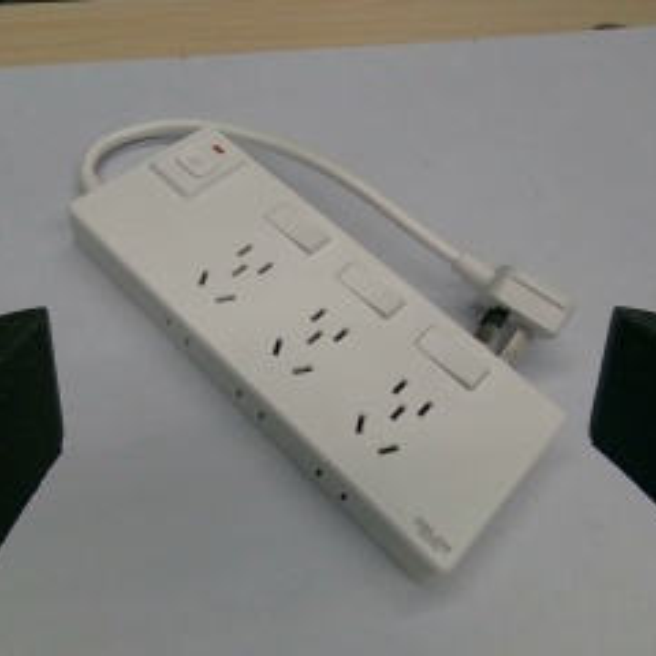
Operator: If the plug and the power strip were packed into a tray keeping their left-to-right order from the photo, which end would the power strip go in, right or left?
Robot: left
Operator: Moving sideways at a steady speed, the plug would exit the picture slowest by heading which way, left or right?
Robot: left
